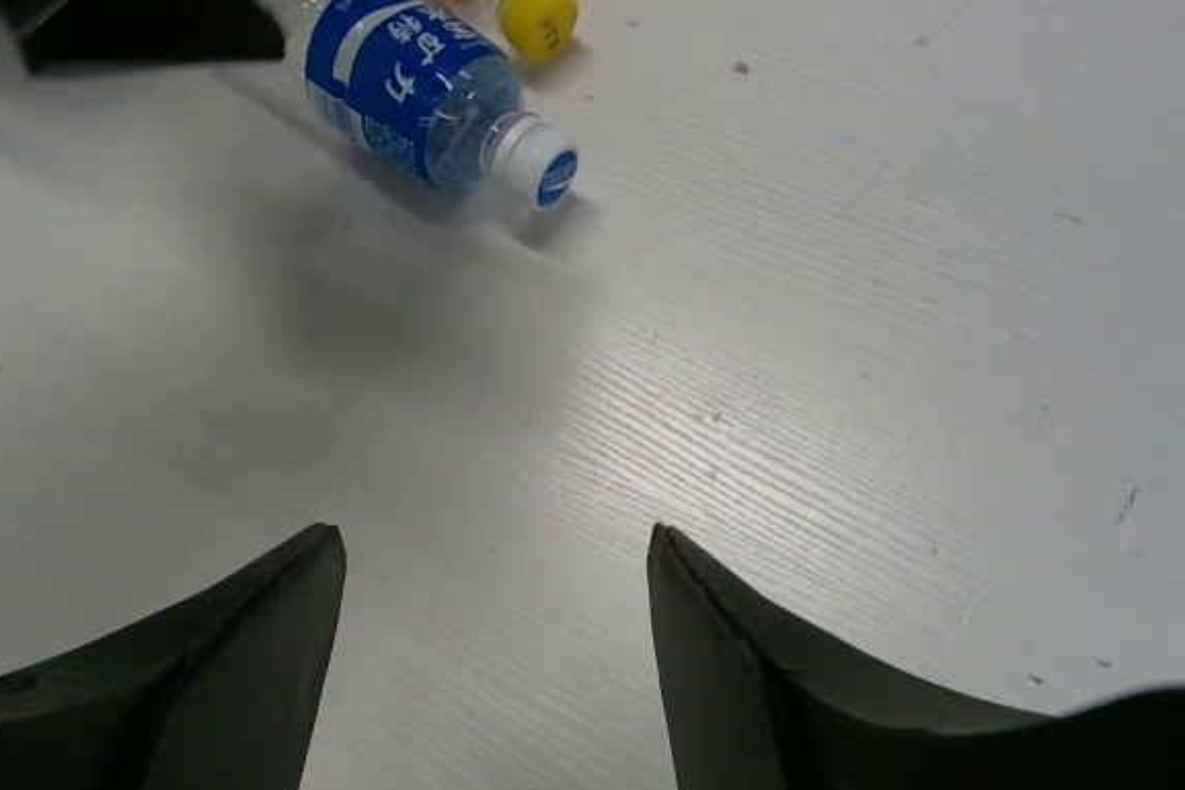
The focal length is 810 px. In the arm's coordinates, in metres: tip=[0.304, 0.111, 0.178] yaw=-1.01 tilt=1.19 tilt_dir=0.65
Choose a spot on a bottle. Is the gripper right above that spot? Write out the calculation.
Bottle: pixel (397, 74)
Going straight down, the gripper lands at: (598, 622)
Gap right in the picture: about -0.067 m
Gap up in the picture: about 0.200 m
Picture right, in the arm's axes = (cos(yaw), sin(yaw)) = (cos(-1.01), sin(-1.01)) = (0.532, -0.847)
Picture up, in the arm's axes = (-sin(yaw), cos(yaw)) = (0.847, 0.532)
Move = gap right * picture right + gap up * picture up = -0.067 * (0.532, -0.847) + 0.200 * (0.847, 0.532) = (0.134, 0.163) m
Target = tip + move = (0.304, 0.111) + (0.134, 0.163) = (0.438, 0.274) m
Distance to move = sqrt(0.134^2 + 0.163^2) = 0.211 m
Lined up (within 0.02 m)? 0.211 >= 0.02, so no
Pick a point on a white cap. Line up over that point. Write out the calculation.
White cap: pixel (534, 161)
Going straight down, the gripper lands at: (598, 622)
Gap right in the picture: about -0.017 m
Gap up in the picture: about 0.172 m
Picture right, in the arm's axes = (cos(yaw), sin(yaw)) = (cos(-1.01), sin(-1.01)) = (0.532, -0.847)
Picture up, in the arm's axes = (-sin(yaw), cos(yaw)) = (0.847, 0.532)
Move = gap right * picture right + gap up * picture up = -0.017 * (0.532, -0.847) + 0.172 * (0.847, 0.532) = (0.137, 0.106) m
Target = tip + move = (0.304, 0.111) + (0.137, 0.106) = (0.441, 0.217) m
Distance to move = sqrt(0.137^2 + 0.106^2) = 0.173 m
Lined up before moving (within 0.02 m)? 0.173 >= 0.02, so no
